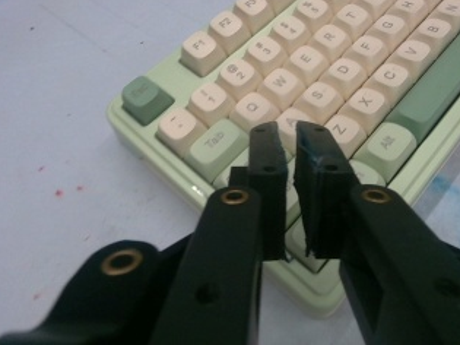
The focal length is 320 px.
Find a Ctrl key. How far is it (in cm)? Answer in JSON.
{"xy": [148, 100], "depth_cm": 14.6}
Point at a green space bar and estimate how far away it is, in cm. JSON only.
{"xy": [421, 107], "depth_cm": 13.5}
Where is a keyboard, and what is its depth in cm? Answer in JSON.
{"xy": [384, 66], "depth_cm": 14.7}
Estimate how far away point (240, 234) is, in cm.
6.5
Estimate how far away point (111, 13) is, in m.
0.249
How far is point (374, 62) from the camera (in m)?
0.151
